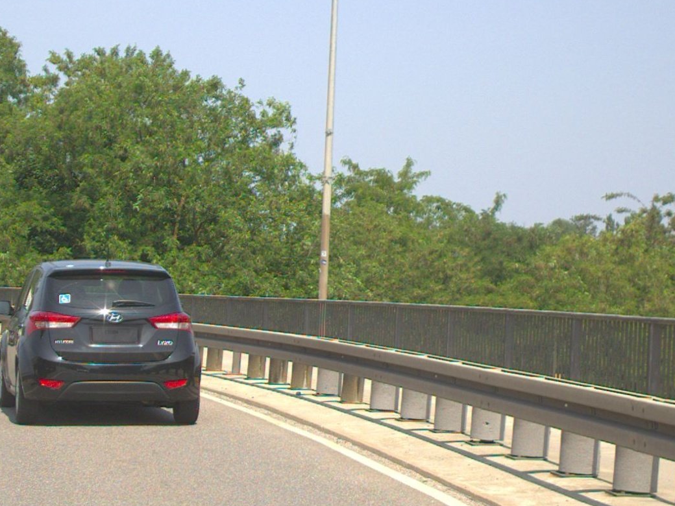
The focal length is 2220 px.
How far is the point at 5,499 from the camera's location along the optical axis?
1449cm

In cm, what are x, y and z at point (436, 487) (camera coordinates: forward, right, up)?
(1545, 69, -162)

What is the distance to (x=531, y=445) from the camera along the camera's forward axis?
59.5 feet

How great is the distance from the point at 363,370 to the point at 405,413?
0.74 m

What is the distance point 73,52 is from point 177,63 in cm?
369

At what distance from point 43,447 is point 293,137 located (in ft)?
165

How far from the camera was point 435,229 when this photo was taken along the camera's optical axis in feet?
241

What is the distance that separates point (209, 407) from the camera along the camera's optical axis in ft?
68.2

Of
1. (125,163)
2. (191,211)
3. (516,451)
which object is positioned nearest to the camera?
(516,451)

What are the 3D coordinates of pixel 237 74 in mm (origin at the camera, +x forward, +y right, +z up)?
(66894, -3019, 5334)

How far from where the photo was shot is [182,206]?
64.7m

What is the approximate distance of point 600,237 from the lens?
235ft

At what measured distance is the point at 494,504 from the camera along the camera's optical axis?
14355 millimetres

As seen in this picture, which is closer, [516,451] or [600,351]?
[516,451]

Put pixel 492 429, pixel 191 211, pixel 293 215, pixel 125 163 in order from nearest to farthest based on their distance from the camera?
pixel 492 429
pixel 125 163
pixel 293 215
pixel 191 211

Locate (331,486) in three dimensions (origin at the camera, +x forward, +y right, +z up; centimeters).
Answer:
(1557, -4, -162)

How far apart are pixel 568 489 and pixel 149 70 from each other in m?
61.0

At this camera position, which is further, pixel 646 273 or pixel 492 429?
pixel 646 273

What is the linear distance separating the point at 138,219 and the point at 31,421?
4344 centimetres

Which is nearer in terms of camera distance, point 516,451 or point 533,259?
point 516,451

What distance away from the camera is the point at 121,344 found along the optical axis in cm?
2034

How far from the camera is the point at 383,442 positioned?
18.6 metres

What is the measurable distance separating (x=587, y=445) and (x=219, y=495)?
2.56 meters
